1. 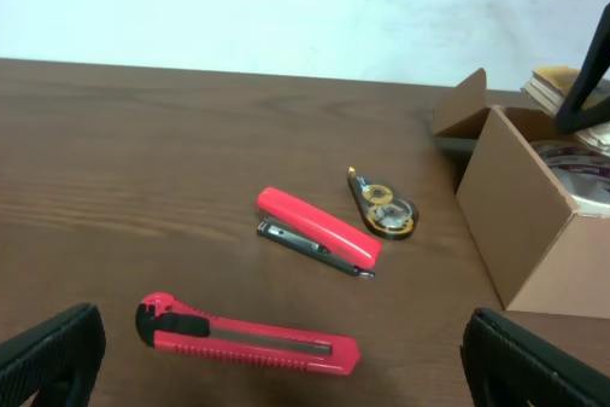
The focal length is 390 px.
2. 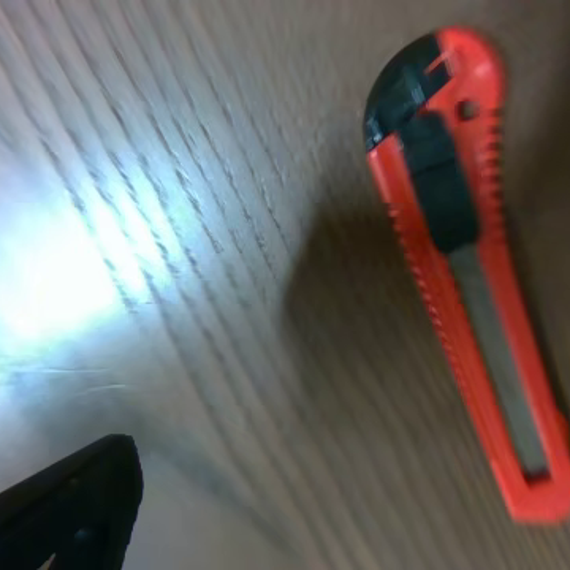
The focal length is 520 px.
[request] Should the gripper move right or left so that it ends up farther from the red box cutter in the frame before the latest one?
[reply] Right.
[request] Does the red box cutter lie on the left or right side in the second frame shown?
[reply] Right.
